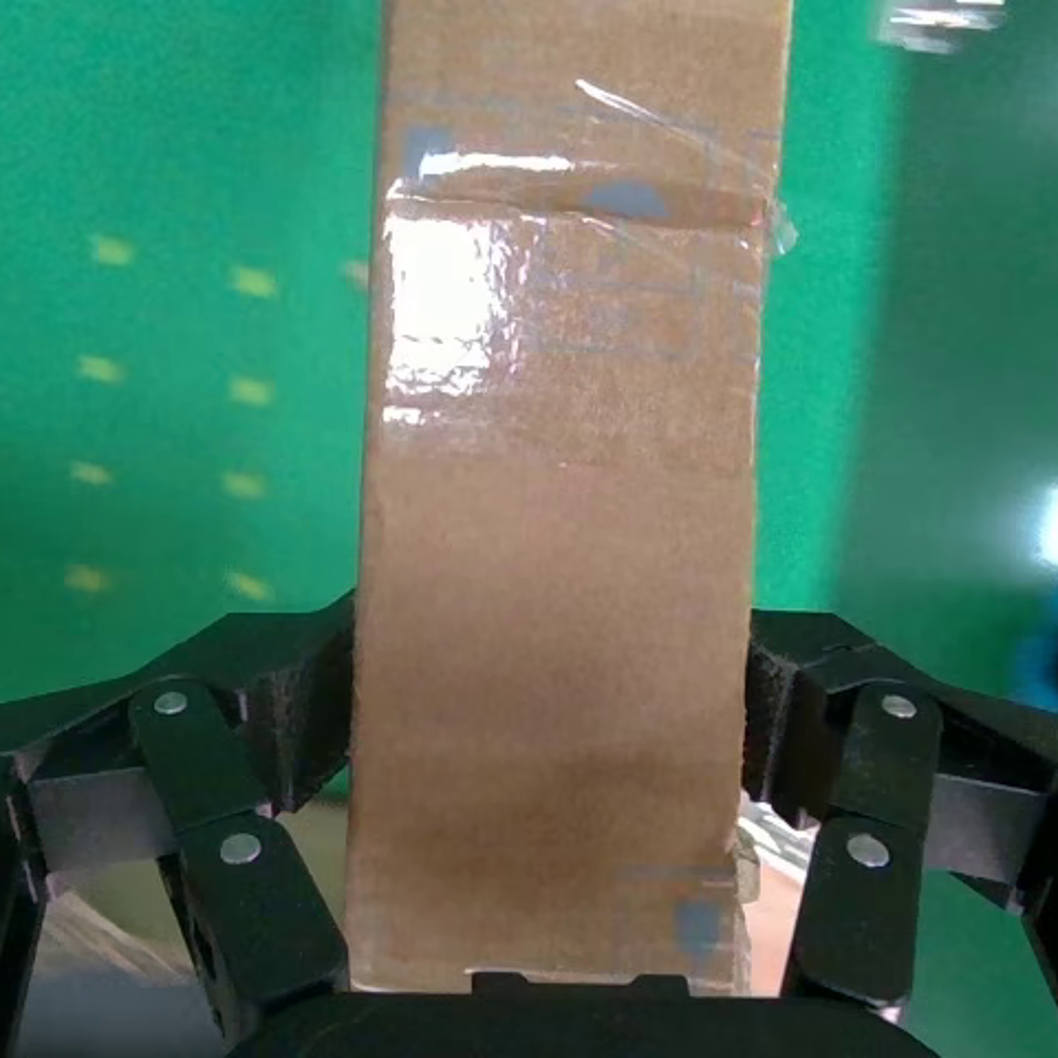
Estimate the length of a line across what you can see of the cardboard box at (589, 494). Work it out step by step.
True size ≈ 4.9 cm
Edge pixels: (367, 484), (753, 502)
Apparent size = √((753 - 367)² + (502 - 484)²) = 386 px
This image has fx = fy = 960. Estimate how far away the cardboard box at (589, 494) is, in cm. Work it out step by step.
Distance = focal length · true size / apparent size = 960 · 4.9 / 386 = 12.2 cm
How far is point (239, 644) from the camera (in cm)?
12.6
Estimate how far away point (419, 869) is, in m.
0.129
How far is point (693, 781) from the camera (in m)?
0.128
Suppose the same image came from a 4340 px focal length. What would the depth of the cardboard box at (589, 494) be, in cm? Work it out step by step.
Distance = focal length · true size / apparent size = 4340 · 4.9 / 386 = 55.1 cm
